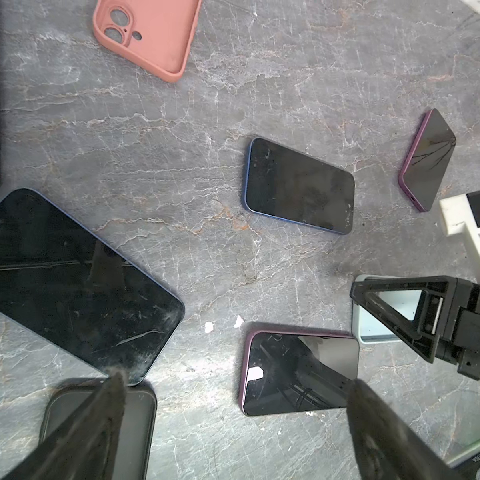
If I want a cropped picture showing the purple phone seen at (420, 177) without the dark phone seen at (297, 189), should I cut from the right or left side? left
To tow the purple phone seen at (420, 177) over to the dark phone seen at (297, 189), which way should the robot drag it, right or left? left
